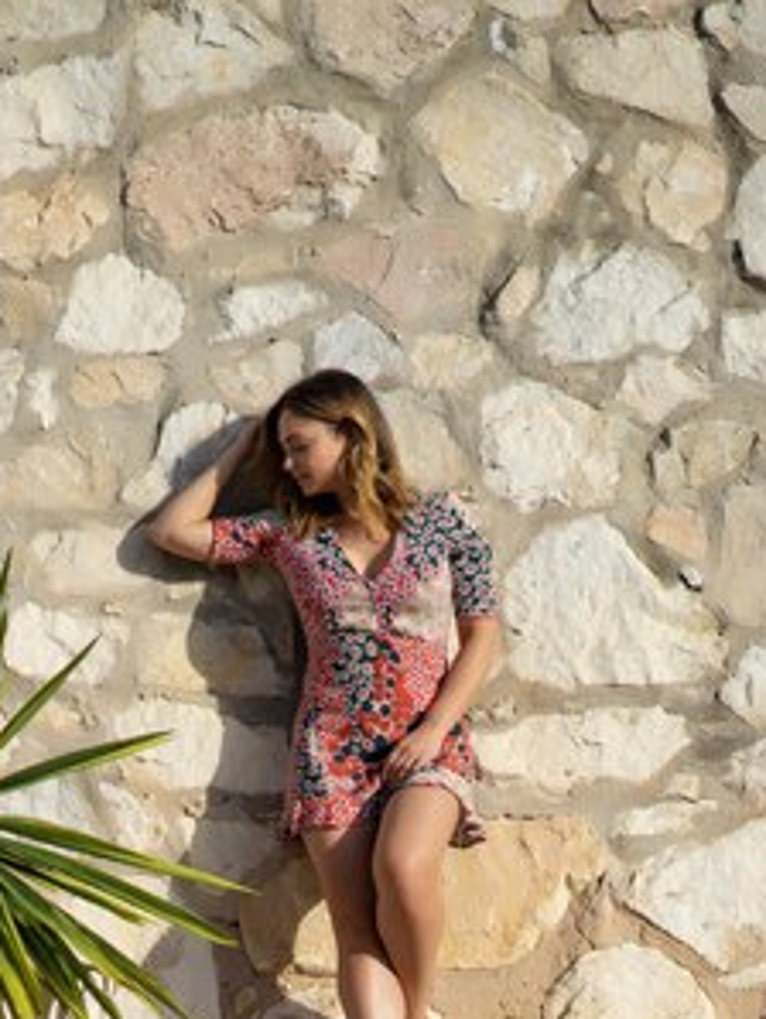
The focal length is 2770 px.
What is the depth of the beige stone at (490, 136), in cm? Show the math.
Edges: (432, 96), (562, 196)
True span ≈ 31.4 cm
Span in the image = sqrt((562 - 432)^2 + (196 - 96)^2) = 164 px
Distance from the camera = focal length * true span / span in the image = 2770 * 31.4 / 164 = 530.4 cm
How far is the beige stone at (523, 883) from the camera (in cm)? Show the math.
Edges: (444, 868), (604, 868)
True span ≈ 29.9 cm
Span in the image = 604 - 444 = 160 px
Distance from the camera = focal length * true span / span in the image = 2770 * 29.9 / 160 = 517.6 cm
